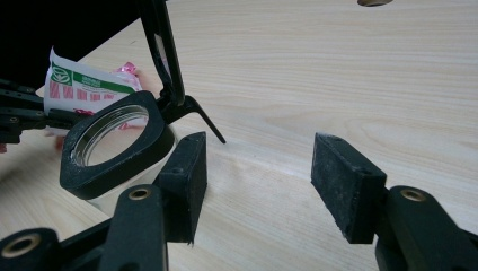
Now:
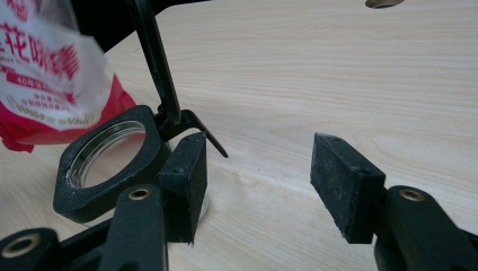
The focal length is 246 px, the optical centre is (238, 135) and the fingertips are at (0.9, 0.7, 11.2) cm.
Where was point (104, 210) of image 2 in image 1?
[109, 187]
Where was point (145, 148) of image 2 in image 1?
[149, 129]
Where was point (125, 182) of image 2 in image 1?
[130, 159]
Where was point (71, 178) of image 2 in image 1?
[76, 158]
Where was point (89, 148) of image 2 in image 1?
[92, 131]
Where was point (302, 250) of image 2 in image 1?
[296, 227]
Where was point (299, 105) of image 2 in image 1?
[293, 96]
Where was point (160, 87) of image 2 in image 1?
[164, 73]
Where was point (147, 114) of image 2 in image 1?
[149, 99]
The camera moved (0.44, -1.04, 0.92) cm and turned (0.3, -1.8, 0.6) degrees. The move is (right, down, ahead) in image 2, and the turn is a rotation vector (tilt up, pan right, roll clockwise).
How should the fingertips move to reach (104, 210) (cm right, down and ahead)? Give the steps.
Match in image 1: (109, 187)
Lens distortion: small
Without the rotation = (109, 187) rotated by (-0.3, 1.8, -0.6) degrees = (119, 189)
Disparity in y = 189 - 210 = -21 px
Pixels from centre = 189 - 135 = 54 px
Depth = (focal length × move down - pixels from centre × move ahead) / disparity = (246 × (-1.04) - 54 × 0.92) / (-21) = (-255.84 - 49.68) / (-21) = -305.52 / (-21) = 14.5 cm
Right of the camera ≈ -8.0 cm
Down from the camera ≈ 4.5 cm
From the fingertips = (right, down, depth) - fingertips = (-8.0, 4.5, 14.5) - (0.9, 0.7, 11.2) = (-8.9, 3.8, 3.3) cm
Between the fingers? no
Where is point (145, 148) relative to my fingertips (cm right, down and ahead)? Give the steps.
Match in image 1: (149, 129)
Lens distortion: small
Without the rotation = (149, 129) rotated by (-0.3, 1.8, -0.6) degrees = (158, 131)
Disparity in y = 131 - 148 = -17 px
Pixels from centre = 131 - 135 = -4 px
Depth = (focal length × move down - pixels from centre × move ahead) / disparity = (246 × (-1.04) - (-4) × 0.92) / (-17) = (-255.84 - (-3.68)) / (-17) = -252.16 / (-17) = 14.8 cm
Right of the camera = (x - centre x) × depth / focal length = (145 - 238) × 14.8 / 246 = -5.6 cm
Down from the camera = (y - centre y) × depth / focal length = (148 - 135) × 14.8 / 246 = 0.8 cm
From the fingertips = (right, down, depth) - fingertips = (-5.6, 0.8, 14.8) - (0.9, 0.7, 11.2) = (-6.5, 0.1, 3.6) cm
Between the fingers? no
